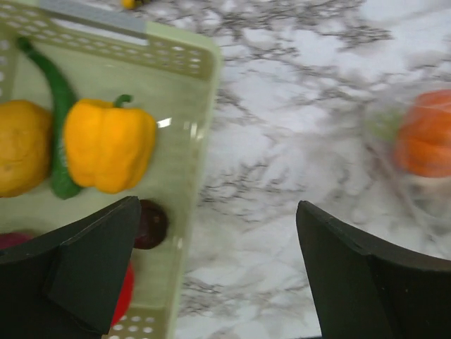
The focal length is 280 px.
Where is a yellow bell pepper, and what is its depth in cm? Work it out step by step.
Position in the image: (108, 138)
Endpoints: (107, 102), (116, 192)
Apparent size = sqrt((116 - 107)^2 + (192 - 102)^2) = 90 px
Actual size: about 8.0 cm
Depth = focal length * actual size / apparent size = 280 * 8.0 / 90 = 24.9 cm
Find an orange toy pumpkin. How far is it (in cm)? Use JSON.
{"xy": [421, 153], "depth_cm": 25.9}
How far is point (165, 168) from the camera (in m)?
0.306
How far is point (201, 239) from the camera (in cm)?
32.1
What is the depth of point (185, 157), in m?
0.307
